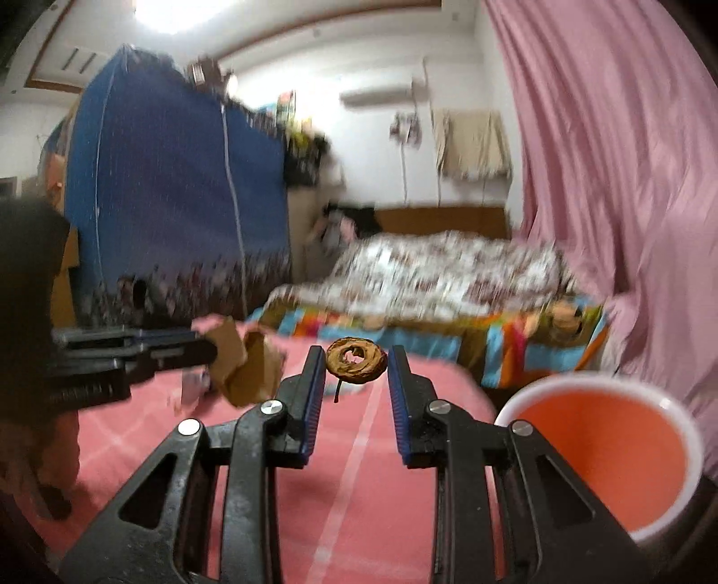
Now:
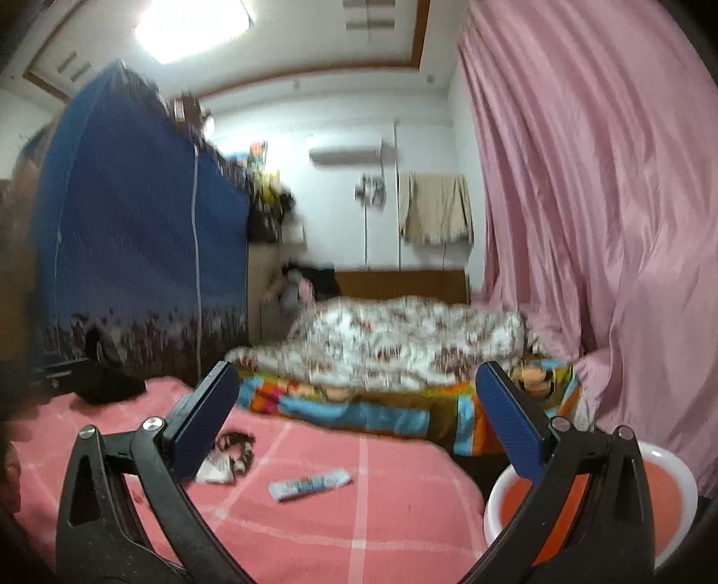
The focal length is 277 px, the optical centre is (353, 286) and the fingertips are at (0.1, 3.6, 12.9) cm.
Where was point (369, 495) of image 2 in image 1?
[380, 402]
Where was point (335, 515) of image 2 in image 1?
[346, 418]
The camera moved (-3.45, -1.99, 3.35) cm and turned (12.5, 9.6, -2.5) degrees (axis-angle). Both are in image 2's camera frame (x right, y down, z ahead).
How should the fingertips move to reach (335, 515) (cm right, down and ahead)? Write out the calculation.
In image 1: (346, 418)
Lens distortion: too large to triangulate
Estimated depth ≈ 16.6 cm
Right of the camera ≈ -1.4 cm
Down from the camera ≈ 18.7 cm
From the fingertips = (right, down, depth) - fingertips = (-1.4, 18.7, 16.6) - (0.1, 3.6, 12.9) = (-1.5, 15.1, 3.7) cm
Between the fingers? no
